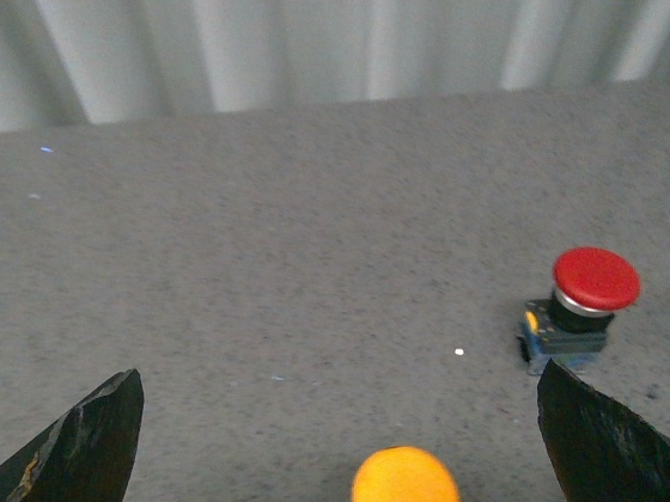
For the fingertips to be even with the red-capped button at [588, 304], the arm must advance 4 inches.
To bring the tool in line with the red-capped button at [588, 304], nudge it right.
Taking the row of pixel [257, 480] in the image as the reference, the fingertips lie above it.
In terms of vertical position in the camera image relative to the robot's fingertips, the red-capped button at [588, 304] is further up.
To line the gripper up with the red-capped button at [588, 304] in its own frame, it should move 5 inches to the right and 2 inches down.
